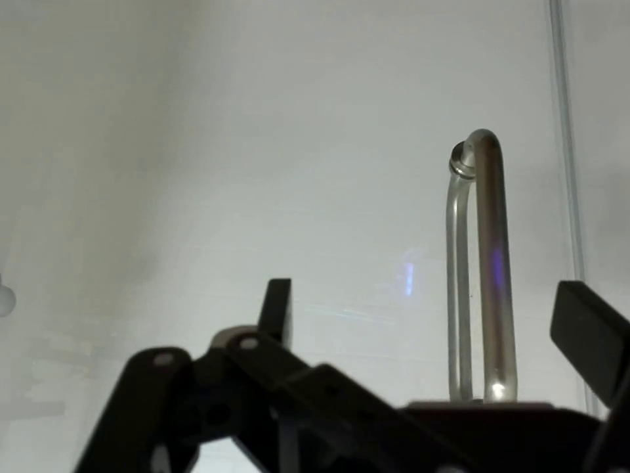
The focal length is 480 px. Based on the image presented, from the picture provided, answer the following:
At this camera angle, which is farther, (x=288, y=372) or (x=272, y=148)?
(x=272, y=148)

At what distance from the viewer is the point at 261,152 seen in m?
1.037

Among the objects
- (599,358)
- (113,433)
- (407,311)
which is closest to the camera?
(113,433)

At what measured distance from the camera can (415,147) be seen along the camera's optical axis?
0.995 meters

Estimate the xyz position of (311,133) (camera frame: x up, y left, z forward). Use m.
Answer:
(0.219, 0.007, 1.026)

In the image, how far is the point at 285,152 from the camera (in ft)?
3.368

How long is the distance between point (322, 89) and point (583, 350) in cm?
97.6

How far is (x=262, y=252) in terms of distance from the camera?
0.981 meters

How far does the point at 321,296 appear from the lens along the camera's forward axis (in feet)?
3.097

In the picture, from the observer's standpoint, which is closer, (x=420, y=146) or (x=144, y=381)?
(x=144, y=381)

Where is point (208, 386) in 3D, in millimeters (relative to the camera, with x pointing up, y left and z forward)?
(-35, 24, 112)

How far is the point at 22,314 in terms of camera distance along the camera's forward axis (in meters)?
0.888

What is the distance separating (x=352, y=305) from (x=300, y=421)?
85.0cm

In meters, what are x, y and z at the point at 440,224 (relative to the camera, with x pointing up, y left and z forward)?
(0.024, -0.250, 0.946)

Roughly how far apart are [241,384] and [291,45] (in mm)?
1082

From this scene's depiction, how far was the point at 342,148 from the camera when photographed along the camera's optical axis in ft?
3.312

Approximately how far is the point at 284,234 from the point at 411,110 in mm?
377

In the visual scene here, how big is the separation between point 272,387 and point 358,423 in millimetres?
23

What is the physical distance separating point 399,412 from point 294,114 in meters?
1.004

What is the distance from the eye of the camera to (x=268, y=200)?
3.304 ft

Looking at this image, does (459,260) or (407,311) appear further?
(407,311)

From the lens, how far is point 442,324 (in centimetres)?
89.5

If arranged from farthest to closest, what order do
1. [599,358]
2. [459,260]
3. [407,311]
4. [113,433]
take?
1. [407,311]
2. [459,260]
3. [599,358]
4. [113,433]
